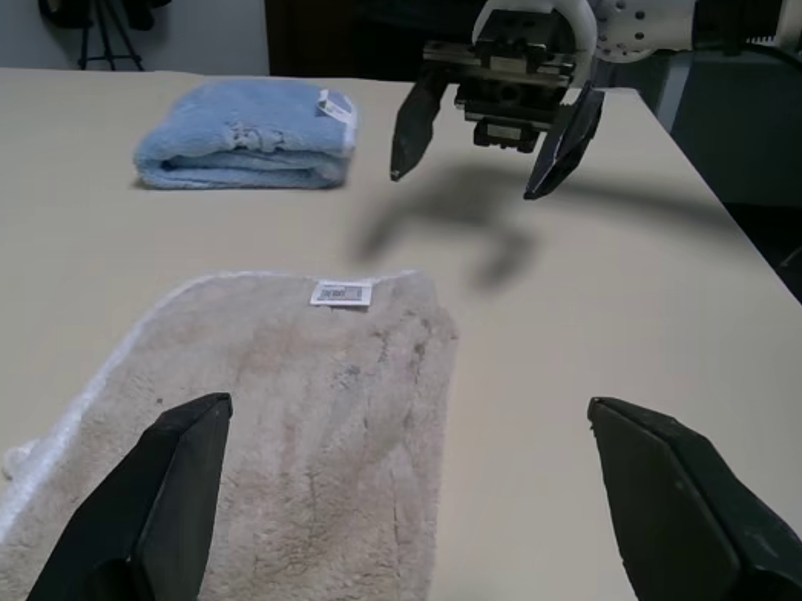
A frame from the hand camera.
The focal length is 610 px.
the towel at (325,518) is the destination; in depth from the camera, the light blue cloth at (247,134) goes closer
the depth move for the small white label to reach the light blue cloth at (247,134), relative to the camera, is farther
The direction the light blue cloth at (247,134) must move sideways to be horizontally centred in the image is right.
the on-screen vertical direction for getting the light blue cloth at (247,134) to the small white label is down
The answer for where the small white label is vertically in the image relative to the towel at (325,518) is up.
